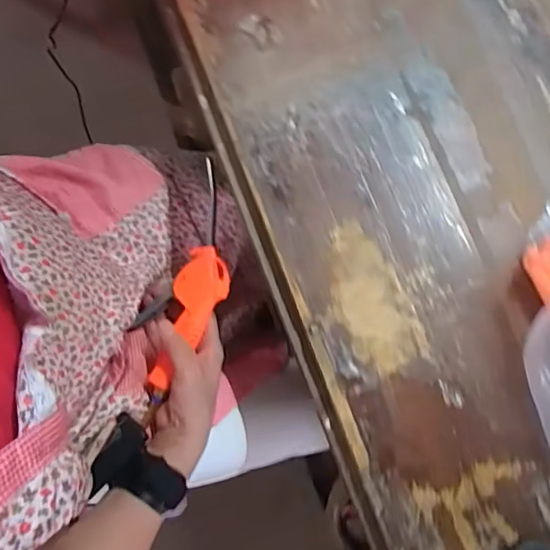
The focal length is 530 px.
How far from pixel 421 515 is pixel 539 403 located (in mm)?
187

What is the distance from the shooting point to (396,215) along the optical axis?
1.510ft

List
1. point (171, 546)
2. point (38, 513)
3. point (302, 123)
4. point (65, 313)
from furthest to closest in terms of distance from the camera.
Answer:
1. point (171, 546)
2. point (302, 123)
3. point (65, 313)
4. point (38, 513)

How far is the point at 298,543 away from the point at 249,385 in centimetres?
69.2

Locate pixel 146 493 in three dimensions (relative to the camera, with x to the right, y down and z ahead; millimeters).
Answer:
(-109, 186, 454)

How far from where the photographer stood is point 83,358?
0.45 m

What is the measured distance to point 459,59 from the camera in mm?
493

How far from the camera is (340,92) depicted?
0.48 m

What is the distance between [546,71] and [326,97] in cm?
20.7

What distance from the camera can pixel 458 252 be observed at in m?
0.45

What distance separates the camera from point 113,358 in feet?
1.62

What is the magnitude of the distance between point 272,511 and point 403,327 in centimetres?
83.5

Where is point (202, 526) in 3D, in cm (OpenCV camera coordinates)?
(-15.6, 54.2, 114.9)

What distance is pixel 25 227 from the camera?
432mm

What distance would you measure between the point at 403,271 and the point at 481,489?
0.597 ft

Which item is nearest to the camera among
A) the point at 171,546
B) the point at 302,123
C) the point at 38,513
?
the point at 38,513

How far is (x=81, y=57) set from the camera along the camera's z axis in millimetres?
1236

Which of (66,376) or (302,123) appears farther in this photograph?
(302,123)

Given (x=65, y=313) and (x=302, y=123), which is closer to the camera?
(x=65, y=313)

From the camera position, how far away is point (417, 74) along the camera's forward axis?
49.0 cm

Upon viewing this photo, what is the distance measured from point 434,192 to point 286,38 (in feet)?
0.64

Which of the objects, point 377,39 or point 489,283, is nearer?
point 489,283

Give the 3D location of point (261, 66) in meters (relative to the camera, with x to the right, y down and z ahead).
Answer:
(-0.012, -0.188, 0.482)
